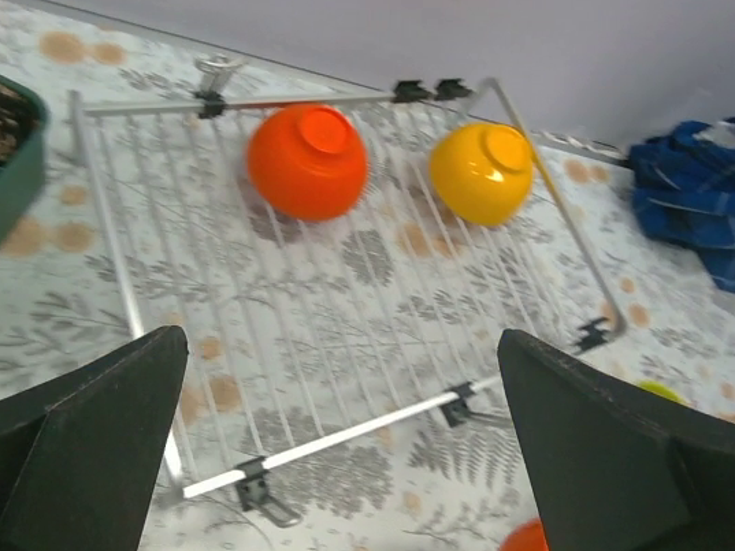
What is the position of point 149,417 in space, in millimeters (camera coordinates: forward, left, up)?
(124, 51, -33)

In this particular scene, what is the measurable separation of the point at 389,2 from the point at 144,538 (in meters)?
0.53

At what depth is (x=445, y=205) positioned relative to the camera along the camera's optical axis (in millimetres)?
597

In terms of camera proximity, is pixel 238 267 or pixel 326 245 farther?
pixel 326 245

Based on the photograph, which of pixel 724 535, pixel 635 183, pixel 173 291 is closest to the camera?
pixel 724 535

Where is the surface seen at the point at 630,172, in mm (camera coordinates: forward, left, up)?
(758, -366, 143)

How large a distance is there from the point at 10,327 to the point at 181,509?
0.18 meters

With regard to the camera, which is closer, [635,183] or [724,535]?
[724,535]

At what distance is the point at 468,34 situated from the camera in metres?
0.59

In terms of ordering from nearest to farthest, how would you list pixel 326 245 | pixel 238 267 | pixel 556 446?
pixel 556 446 < pixel 238 267 < pixel 326 245

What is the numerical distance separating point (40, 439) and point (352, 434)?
1.028 feet

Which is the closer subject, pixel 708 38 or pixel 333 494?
pixel 333 494

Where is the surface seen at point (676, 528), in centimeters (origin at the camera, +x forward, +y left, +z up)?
(7.2, -4.1, -3.4)

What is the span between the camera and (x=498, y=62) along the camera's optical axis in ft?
2.07

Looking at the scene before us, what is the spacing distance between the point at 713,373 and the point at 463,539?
408mm

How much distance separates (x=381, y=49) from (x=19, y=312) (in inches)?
17.73

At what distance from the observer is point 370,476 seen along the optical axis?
17.41 inches

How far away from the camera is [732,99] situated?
706 millimetres

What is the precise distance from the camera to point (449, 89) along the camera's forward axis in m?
0.56

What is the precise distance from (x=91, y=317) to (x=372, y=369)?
23.8 centimetres

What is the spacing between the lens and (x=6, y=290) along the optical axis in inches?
15.36

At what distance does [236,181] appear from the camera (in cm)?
50.7

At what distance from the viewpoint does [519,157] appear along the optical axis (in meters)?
0.52
